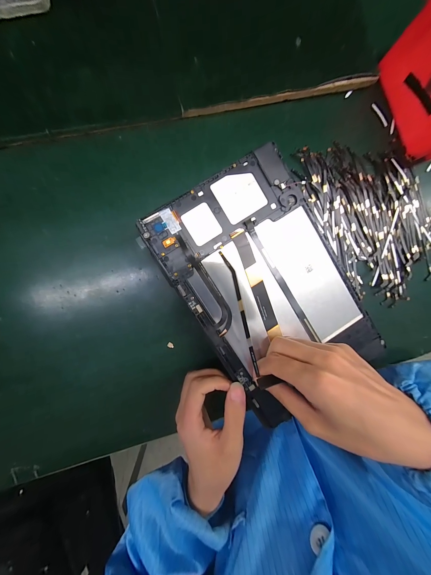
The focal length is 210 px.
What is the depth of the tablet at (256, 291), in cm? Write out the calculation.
Endpoints: (161, 206), (289, 418)
True size: about 24.4 cm
Apparent size = sqrt((289 - 161)^2 + (418 - 206)^2) = 248 px
Depth = focal length * true size / apparent size = 210 * 24.4 / 248 = 20.7 cm
